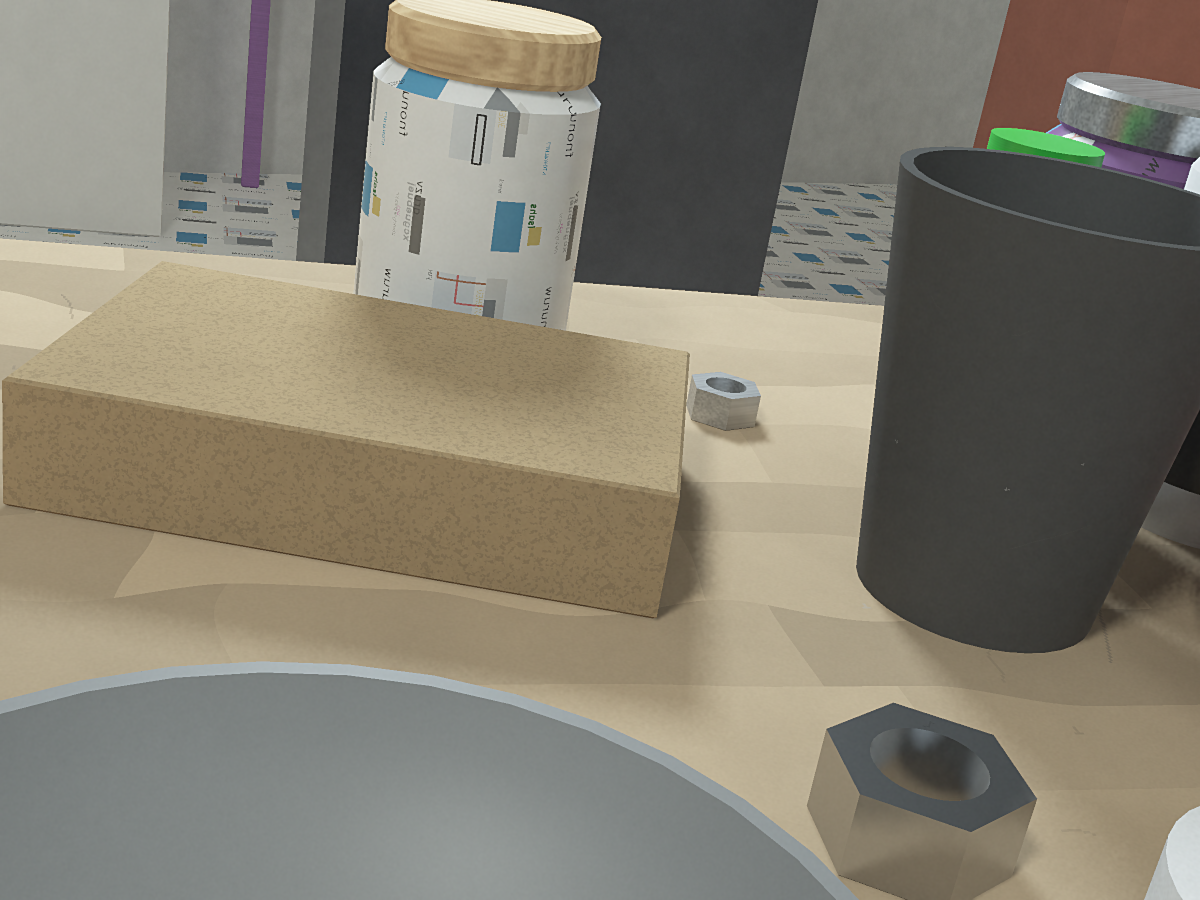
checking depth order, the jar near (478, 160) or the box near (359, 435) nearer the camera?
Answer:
box
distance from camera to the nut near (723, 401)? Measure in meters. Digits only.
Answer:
0.426
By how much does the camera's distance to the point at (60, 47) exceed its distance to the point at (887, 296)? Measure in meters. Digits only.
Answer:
2.161
